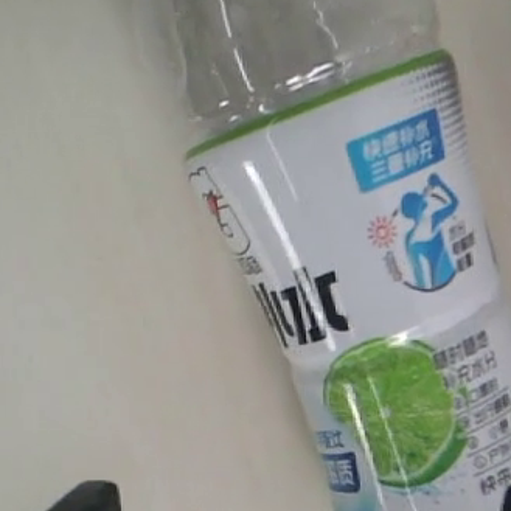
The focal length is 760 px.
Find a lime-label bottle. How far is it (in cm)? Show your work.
Pixel: (389, 371)
Edge pixels: (273, 333), (494, 259)
Apparent size = sqrt((494 - 273)^2 + (333 - 259)^2) = 233 px
Physical size ≈ 5.6 cm
Depth = focal length * physical size / apparent size = 760 * 5.6 / 233 = 18.3 cm
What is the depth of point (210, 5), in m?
0.168
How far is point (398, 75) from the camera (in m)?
0.160
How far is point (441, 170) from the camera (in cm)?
16.9
